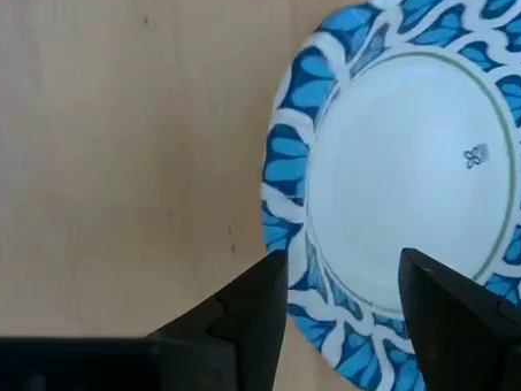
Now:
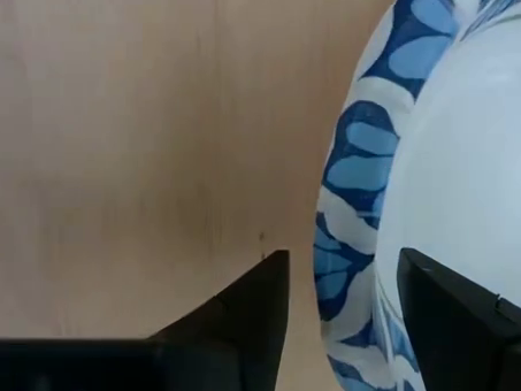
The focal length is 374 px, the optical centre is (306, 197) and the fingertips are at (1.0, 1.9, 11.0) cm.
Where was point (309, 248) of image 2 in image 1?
[260, 228]
